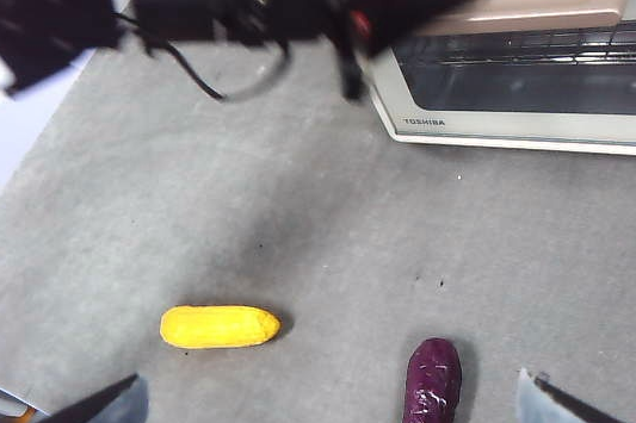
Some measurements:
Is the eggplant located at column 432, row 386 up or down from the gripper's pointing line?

down

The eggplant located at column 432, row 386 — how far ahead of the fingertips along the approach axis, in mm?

roughly 231 millimetres

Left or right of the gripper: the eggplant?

right

